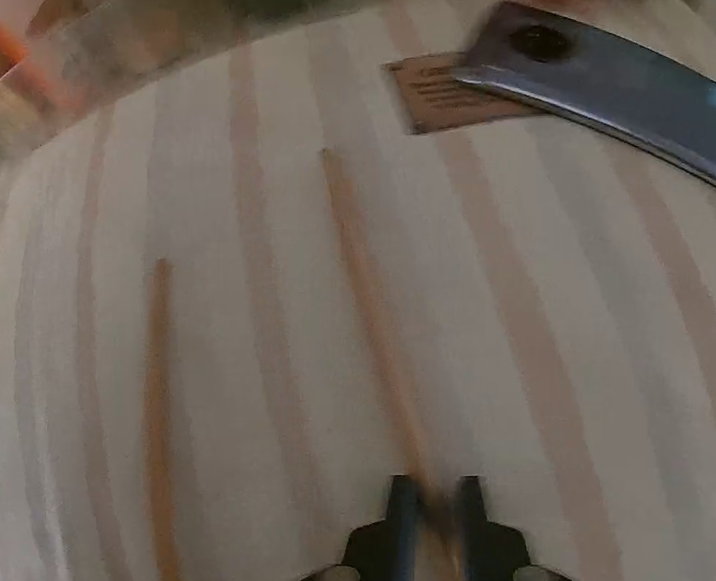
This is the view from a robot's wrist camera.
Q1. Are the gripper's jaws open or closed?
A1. The jaws are slightly open, with a narrow gap between them.

Q2. Which of these two is further from the camera: point (297, 140), the striped table near (583, 333)?
A2. Point (297, 140)

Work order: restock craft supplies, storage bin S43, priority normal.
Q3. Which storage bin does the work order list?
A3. Bin S43

Q4. Compute the norm of the vector from point (455, 374) to the striped table near (583, 333). Use cm.
A4. About 4.9 centimeters

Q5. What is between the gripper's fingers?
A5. A thin wooden stick

Q6. Point (157, 56) farther than point (455, 374) by in cm?
A6. About 4.7 centimeters

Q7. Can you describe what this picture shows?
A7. A gripper reaches over a striped cloth with two thin brownish sticks on it, and a dark, shiny object lies over a small brown label with writing near the top right.

